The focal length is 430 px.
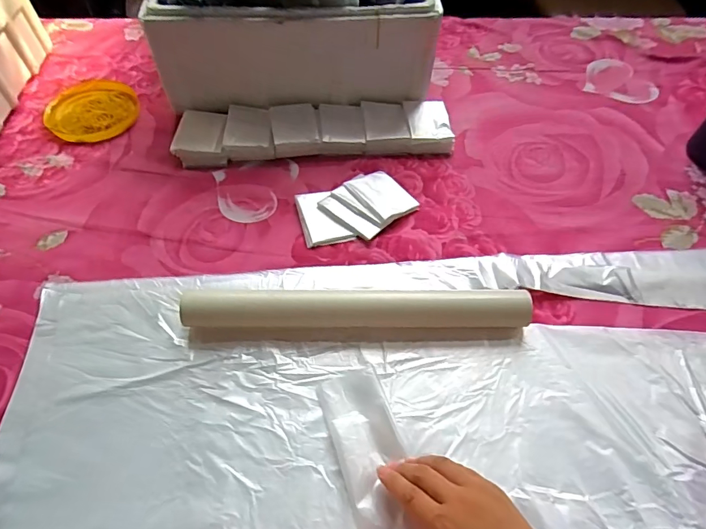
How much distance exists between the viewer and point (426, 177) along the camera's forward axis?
23.69 inches

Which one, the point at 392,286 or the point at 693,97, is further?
the point at 693,97

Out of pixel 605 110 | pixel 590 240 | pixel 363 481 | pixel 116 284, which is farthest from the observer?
pixel 605 110

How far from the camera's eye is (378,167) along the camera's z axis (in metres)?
0.605

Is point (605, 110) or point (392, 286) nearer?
point (392, 286)

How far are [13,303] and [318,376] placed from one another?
0.353 metres

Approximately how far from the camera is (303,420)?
0.411 metres

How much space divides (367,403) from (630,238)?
0.388 metres

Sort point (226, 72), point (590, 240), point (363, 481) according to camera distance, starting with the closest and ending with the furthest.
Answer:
1. point (363, 481)
2. point (590, 240)
3. point (226, 72)

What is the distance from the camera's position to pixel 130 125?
646mm

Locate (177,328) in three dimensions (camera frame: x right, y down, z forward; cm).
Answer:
(-19.0, 6.9, 46.1)

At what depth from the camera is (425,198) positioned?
1.900ft

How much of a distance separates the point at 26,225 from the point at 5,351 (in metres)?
0.179

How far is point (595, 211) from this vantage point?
1.867 ft

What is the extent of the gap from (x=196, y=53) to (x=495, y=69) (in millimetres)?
490

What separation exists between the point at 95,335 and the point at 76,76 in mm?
505

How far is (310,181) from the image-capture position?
59.1 cm

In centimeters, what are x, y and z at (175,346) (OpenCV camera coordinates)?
(-18.8, 8.6, 45.1)

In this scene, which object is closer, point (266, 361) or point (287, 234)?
point (266, 361)

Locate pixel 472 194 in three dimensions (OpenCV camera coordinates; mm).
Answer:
(159, -94, 583)

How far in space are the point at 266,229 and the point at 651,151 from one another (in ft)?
1.819

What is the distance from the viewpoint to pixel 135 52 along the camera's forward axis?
0.760 meters

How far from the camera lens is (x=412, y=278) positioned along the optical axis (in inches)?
19.72
